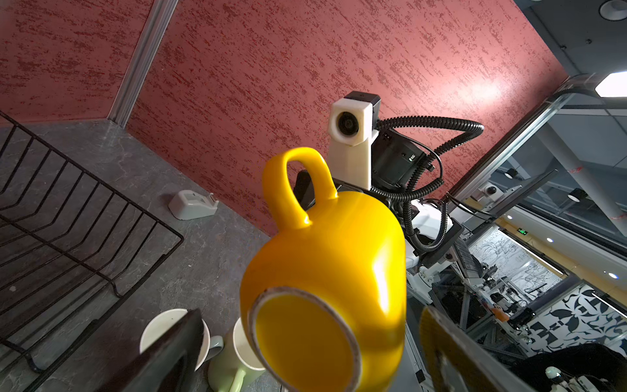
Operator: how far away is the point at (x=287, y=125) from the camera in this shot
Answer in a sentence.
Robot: The distance between the camera and the point at (x=287, y=125) comes out to 710 mm.
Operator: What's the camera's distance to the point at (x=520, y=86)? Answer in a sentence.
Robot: The point at (x=520, y=86) sits 658 mm from the camera.
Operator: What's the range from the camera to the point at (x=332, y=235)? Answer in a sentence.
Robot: The point at (x=332, y=235) has a depth from the camera of 98 mm.
